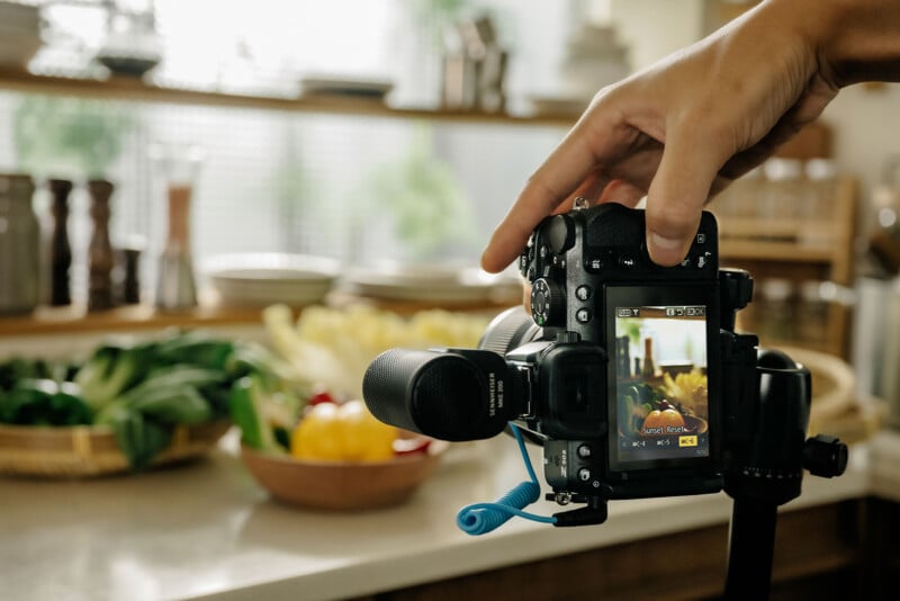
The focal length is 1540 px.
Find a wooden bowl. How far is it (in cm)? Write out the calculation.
Location: (342, 480)
Edge pixels: (254, 477), (437, 466)
Span in pixels = sqrt((437 - 254)**2 + (477 - 466)**2) = 183 px
Real span ~ 23.3 cm
Depth = focal length * real span / span in pixels = 1540 * 23.3 / 183 = 196.1 cm
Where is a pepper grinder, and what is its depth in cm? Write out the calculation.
Location: (100, 248)
Edge pixels: (100, 179), (100, 310)
Span in pixels = 310 - 179 = 131 px
Real span ~ 21.3 cm
Depth = focal length * real span / span in pixels = 1540 * 21.3 / 131 = 250.4 cm
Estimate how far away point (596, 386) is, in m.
1.332
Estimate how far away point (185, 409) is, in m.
2.073
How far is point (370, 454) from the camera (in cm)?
200.9
